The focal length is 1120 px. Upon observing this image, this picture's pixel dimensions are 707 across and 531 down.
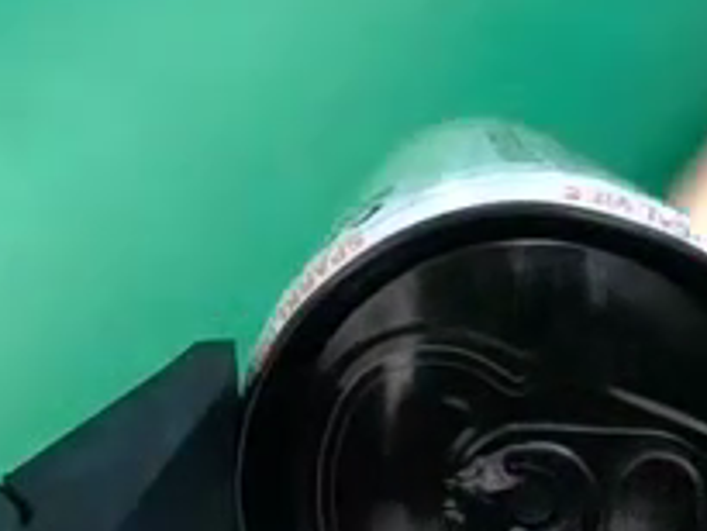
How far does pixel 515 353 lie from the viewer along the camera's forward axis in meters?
0.10

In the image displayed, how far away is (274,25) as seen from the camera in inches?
17.13

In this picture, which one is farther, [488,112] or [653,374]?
[488,112]

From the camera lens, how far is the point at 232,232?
41.9cm

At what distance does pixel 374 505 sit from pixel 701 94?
0.42 metres

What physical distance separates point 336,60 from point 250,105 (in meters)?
0.04

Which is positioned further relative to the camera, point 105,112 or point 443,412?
point 105,112

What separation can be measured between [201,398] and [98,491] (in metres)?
0.02

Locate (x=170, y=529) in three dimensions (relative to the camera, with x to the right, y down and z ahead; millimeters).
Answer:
(-13, 19, 82)

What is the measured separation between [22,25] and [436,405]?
1.149 ft

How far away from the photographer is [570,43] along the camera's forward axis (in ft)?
1.54

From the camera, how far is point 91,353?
15.77 inches

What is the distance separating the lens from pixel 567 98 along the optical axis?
464mm

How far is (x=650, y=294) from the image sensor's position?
9.8cm

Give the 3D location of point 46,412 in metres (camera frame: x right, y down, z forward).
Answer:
(-0.104, 0.050, 0.394)

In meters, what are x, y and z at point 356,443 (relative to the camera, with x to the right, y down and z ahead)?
(0.001, 0.016, 0.101)

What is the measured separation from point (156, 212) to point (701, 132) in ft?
0.78

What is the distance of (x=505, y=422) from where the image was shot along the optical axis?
0.327ft

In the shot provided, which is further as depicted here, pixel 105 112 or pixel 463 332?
pixel 105 112

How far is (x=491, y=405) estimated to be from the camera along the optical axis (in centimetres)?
9.9

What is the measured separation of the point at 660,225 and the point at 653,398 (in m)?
0.01
